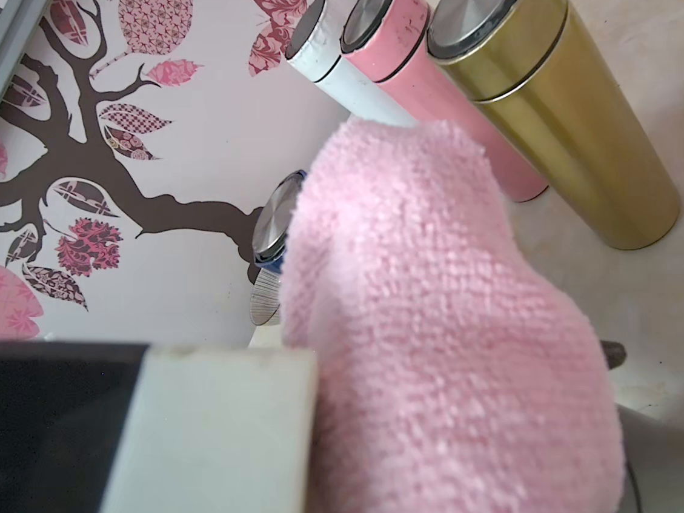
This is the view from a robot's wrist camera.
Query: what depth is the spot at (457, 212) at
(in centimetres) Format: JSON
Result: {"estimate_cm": 6.8}
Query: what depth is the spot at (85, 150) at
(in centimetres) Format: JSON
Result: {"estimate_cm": 68.2}
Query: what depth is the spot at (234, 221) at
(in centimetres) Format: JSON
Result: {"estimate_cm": 79.1}
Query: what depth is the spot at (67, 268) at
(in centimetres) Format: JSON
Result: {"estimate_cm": 70.5}
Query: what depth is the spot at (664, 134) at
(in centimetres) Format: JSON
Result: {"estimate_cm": 28.9}
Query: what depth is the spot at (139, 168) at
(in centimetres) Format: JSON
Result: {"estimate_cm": 71.5}
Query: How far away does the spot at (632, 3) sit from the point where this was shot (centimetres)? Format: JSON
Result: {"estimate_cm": 35.1}
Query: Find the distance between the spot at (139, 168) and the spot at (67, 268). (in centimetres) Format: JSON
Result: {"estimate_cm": 17.4}
